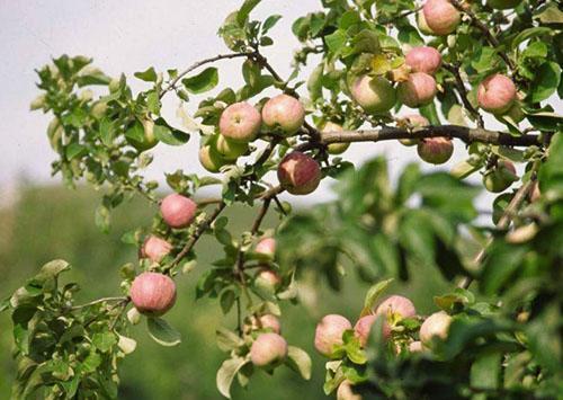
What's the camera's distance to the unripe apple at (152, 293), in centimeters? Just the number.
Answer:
198.2
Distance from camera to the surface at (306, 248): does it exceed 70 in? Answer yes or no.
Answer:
no
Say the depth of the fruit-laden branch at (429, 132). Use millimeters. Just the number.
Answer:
1960
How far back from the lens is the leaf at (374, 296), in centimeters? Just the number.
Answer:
192.1
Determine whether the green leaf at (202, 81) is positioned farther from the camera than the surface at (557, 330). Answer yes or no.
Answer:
yes
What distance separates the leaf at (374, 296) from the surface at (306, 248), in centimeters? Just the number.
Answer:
61.9
